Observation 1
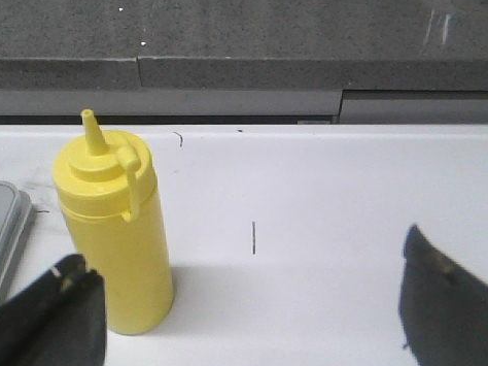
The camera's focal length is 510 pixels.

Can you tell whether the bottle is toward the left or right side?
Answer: Left.
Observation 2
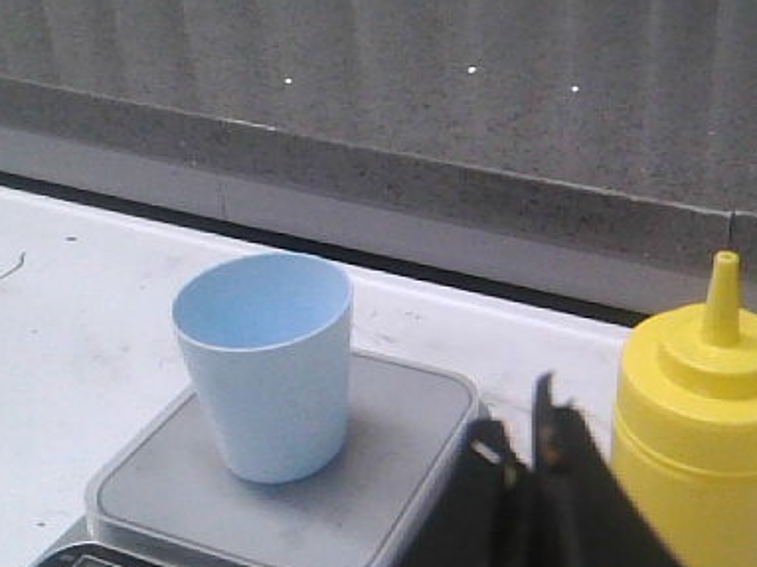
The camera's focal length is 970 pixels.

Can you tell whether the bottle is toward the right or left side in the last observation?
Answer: Right.
